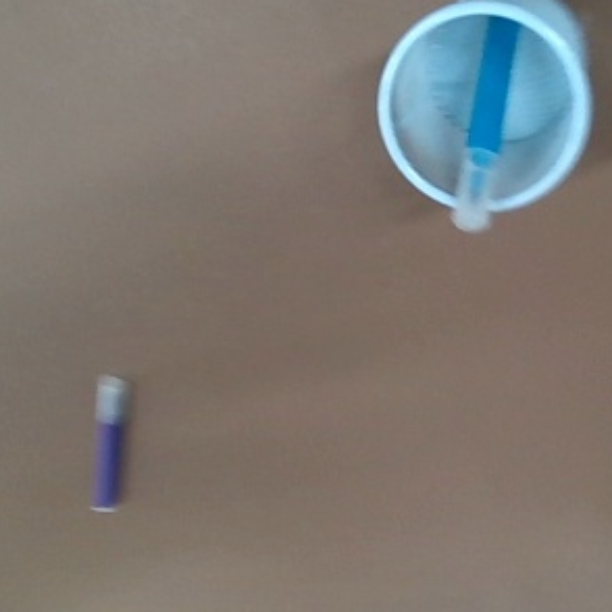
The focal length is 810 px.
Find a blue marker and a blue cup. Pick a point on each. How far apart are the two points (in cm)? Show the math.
Blue marker: at (494, 88), depth ≈ 37.2 cm
Blue cup: at (425, 113), depth ≈ 40.8 cm
Gap across the image ≈ 3.0 cm
Depth gap = 40.8 - 37.2 = 3.6 cm
Total distance = √(gap across the image² + depth gap²) = √(3.0² + 3.6²) = 4.7 cm
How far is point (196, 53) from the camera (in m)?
0.460
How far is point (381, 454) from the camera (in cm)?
57.4
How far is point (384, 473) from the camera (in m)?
0.582
